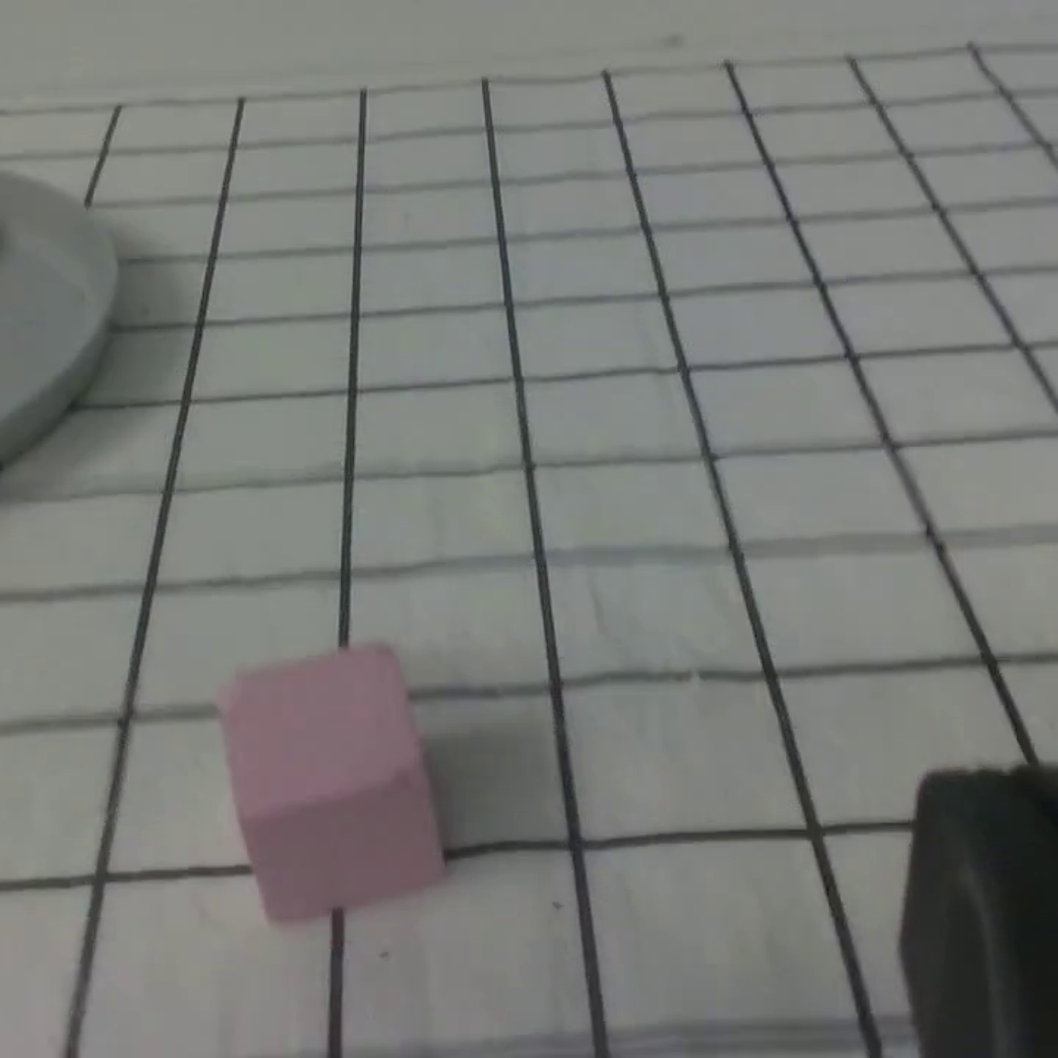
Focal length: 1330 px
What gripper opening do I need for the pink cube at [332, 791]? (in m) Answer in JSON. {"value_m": 0.033}
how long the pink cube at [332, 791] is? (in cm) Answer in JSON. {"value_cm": 4.8}
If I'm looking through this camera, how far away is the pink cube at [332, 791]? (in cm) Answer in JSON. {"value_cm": 23.6}
